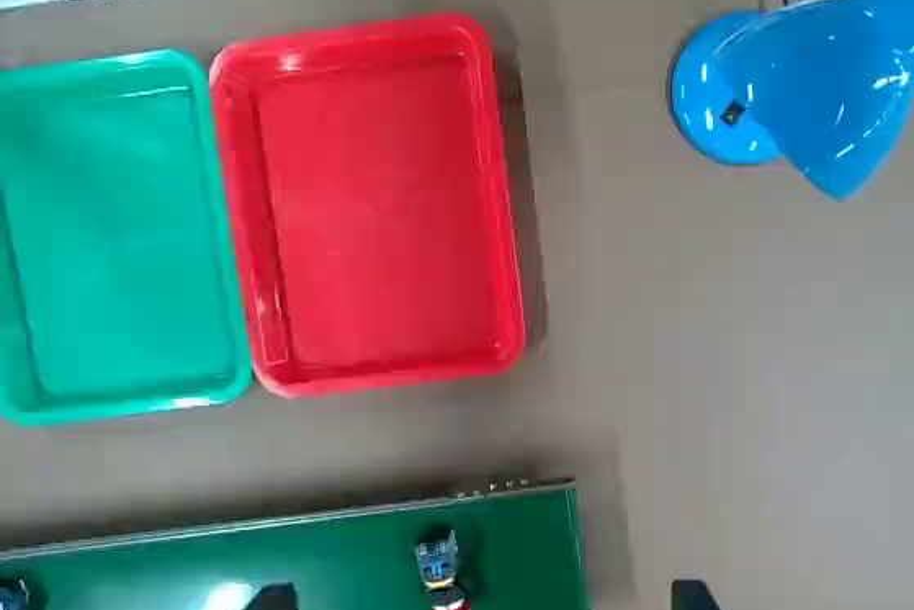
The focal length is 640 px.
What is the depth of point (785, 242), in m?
0.61
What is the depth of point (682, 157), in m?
0.61
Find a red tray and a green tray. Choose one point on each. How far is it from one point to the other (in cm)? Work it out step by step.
Red tray: pixel (362, 131), depth ~ 60.8 cm
Green tray: pixel (121, 314), depth ~ 63.1 cm
Gap across the image ~ 30.4 cm
Depth gap = 63.1 - 60.8 = 2.3 cm
Total distance = sqrt(gap across the image**2 + depth gap**2) = sqrt(30.4**2 + 2.3**2) = 30.5 cm
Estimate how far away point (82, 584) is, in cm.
58.8
